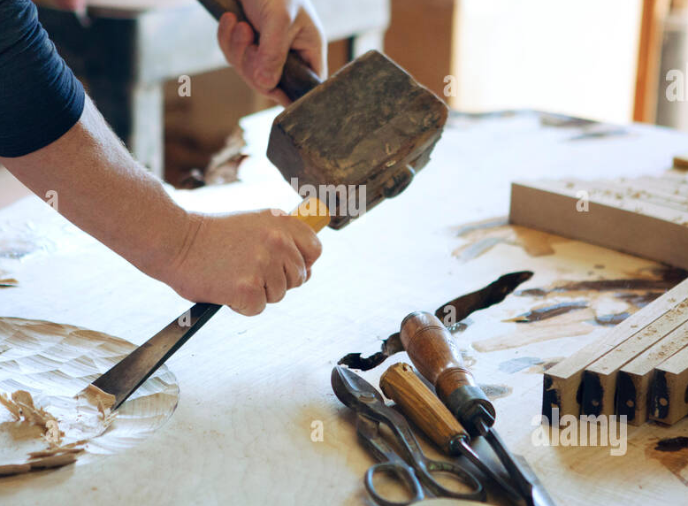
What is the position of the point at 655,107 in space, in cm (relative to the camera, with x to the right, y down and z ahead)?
(112, -53, 395)

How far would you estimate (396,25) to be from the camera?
3.37m

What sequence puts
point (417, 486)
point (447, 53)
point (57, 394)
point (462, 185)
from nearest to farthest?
point (417, 486) → point (57, 394) → point (462, 185) → point (447, 53)

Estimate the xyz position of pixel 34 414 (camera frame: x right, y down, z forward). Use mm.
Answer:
(-347, 181, 1211)

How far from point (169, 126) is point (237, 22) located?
2.45m

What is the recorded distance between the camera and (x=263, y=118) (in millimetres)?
2293

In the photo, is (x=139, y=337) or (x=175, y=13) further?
(x=175, y=13)

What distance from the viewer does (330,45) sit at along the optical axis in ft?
11.3

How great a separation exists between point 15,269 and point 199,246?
48 cm

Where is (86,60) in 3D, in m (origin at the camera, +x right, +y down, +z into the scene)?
(-0.63, -0.47, 2.64)

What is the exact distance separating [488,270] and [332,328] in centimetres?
32

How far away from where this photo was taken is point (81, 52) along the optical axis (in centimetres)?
264

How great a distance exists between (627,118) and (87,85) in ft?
6.55

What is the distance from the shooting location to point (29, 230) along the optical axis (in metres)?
1.78

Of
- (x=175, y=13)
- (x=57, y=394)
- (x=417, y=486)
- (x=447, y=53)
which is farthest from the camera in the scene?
(x=447, y=53)

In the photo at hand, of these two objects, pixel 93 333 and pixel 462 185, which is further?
pixel 462 185

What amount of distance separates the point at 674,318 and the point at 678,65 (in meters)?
2.64

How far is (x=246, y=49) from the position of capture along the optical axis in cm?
168

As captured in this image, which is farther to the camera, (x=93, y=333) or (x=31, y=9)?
(x=93, y=333)

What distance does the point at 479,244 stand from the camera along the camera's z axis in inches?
70.0

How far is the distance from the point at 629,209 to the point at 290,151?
0.63 metres

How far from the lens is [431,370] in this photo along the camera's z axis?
1274mm

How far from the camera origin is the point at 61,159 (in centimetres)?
120
